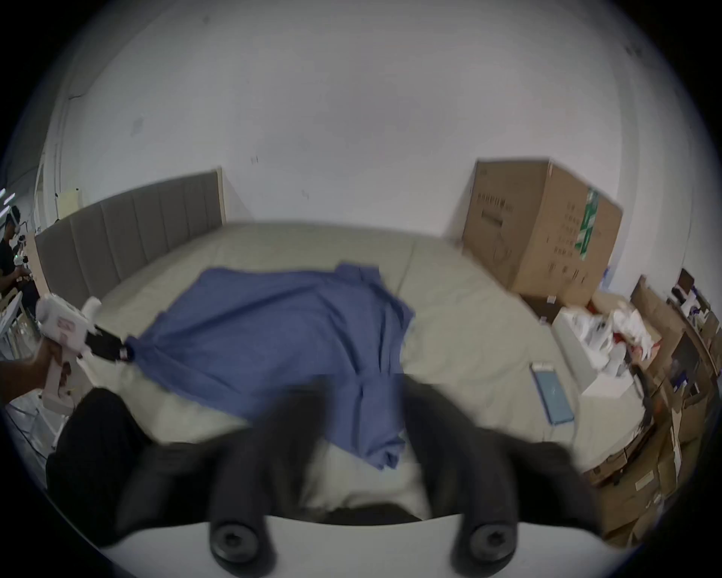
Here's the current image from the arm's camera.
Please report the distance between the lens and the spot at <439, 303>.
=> 545 millimetres
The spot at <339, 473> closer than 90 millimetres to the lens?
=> no
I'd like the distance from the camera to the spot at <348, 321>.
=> 457 millimetres
